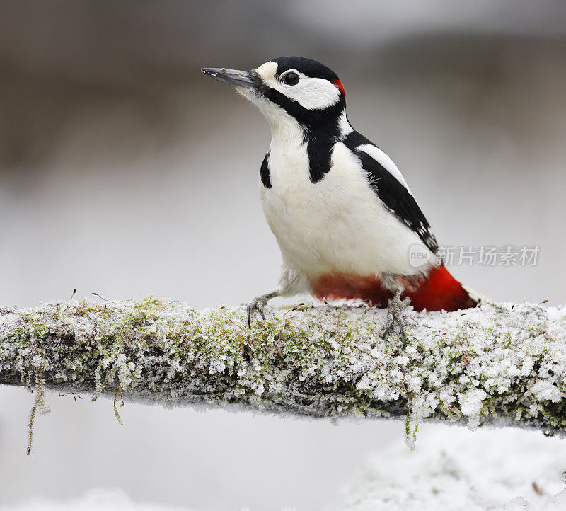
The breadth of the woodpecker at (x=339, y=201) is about 7.6 cm.
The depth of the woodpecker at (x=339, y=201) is 30.2 cm.
